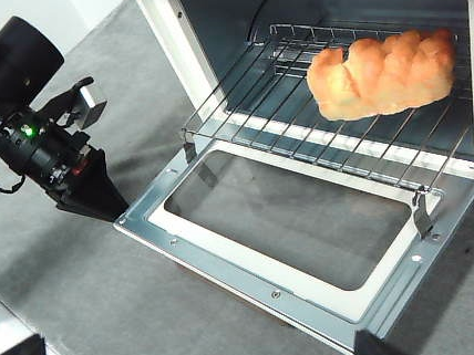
If the bread at column 398, row 74 were moved to the other side of the oven at column 317, row 218, which way would it travel in the picture, right or left?
A) left
B) right
Answer:
A) left
Working leftmost-first in the camera view, which should be grasped before the other, the bread at column 398, row 74 or the oven at column 317, row 218?
A) the bread
B) the oven
Answer:
B) the oven
Ranked by vertical place in the image, with rank 1 nearest the top edge, which of the oven at column 317, row 218 or the bread at column 398, row 74 has the higher-numbered rank?
A) the oven
B) the bread
Answer:
A) the oven
